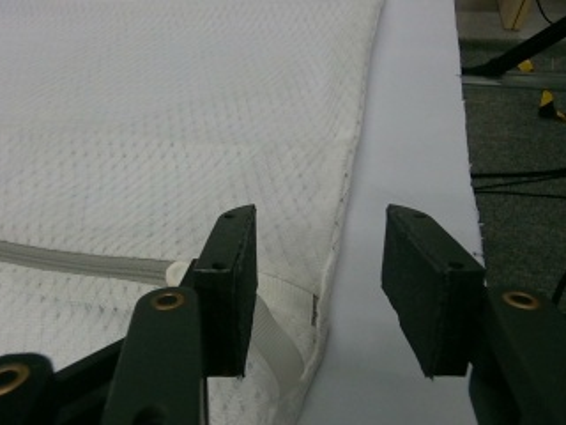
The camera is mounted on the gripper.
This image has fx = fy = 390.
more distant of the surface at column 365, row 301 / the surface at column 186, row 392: the surface at column 365, row 301
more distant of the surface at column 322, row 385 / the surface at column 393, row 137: the surface at column 393, row 137
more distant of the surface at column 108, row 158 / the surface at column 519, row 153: the surface at column 519, row 153
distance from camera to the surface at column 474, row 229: 15.5 centimetres
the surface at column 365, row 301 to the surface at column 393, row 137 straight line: 9.2 centimetres
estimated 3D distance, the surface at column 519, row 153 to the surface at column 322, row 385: 109.3 centimetres
